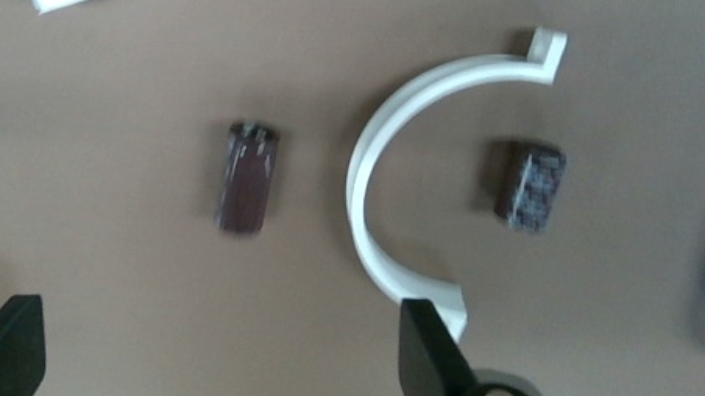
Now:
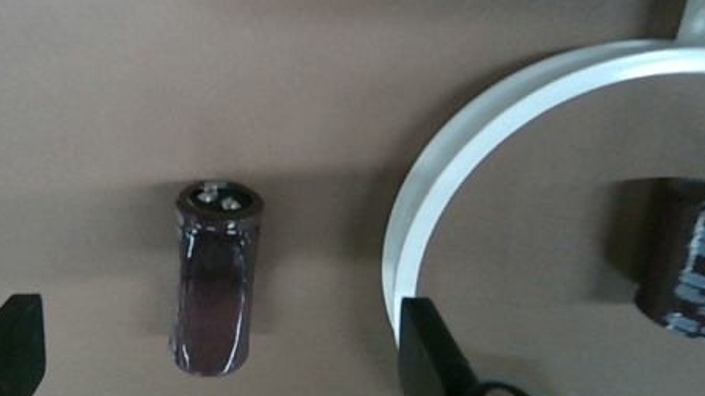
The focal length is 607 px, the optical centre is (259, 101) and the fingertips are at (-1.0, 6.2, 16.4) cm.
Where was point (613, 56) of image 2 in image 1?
[485, 65]
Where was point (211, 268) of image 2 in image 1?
[246, 175]
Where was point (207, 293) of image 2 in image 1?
[241, 190]
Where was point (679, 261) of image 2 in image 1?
[517, 185]
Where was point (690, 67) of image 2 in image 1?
[524, 77]
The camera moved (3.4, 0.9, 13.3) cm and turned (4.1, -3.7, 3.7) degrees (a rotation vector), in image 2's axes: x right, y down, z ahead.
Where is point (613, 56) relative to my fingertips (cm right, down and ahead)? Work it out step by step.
In image 1: (485, 65)
Lens distortion: small
Corrected for the turn = (485, 65) rotated by (-4.1, 3.7, -3.7) degrees = (529, 92)
Shift in x = 529 - 613 = -84 px
Pixels from centre = 529 - 259 = 270 px
Depth = (focal length · move right - pixels from centre · move ahead) / shift = (607 · 3.4 - 270 · 13.3) / (-84) = (2063.8 - 3591) / (-84) = -1527.2 / (-84) = 18.2 cm
Right of the camera = (x - centre x) · depth / focal length = (613 - 259) · 18.2 / 607 = 10.6 cm
Down from the camera = (y - centre y) · depth / focal length = (56 - 101) · 18.2 / 607 = -1.3 cm
Offset = (right, down, depth) - fingertips = (10.6, -1.3, 18.2) - (-1.0, 6.2, 16.4) = (11.6, -7.5, 1.8) cm
Would the fingertips close on that exact spot? no
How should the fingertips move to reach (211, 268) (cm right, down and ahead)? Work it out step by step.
In image 1: (246, 175)
Lens distortion: small
Corrected for the turn = (246, 175) rotated by (-4.1, 3.7, -3.7) degrees = (292, 219)
Shift in x = 292 - 211 = 81 px
Pixels from centre = 292 - 259 = 33 px
Depth = (focal length · move right - pixels from centre · move ahead) / shift = (607 · 3.4 - 33 · 13.3) / 81 = (2063.8 - 438.9) / 81 = 1624.9 / 81 = 20.1 cm
Right of the camera = (x - centre x) · depth / focal length = (211 - 259) · 20.1 / 607 = -1.6 cm
Down from the camera = (y - centre y) · depth / focal length = (268 - 101) · 20.1 / 607 = 5.5 cm
Offset = (right, down, depth) - fingertips = (-1.6, 5.5, 20.1) - (-1.0, 6.2, 16.4) = (-0.6, -0.7, 3.7) cm
Would the fingertips close on that exact spot? no
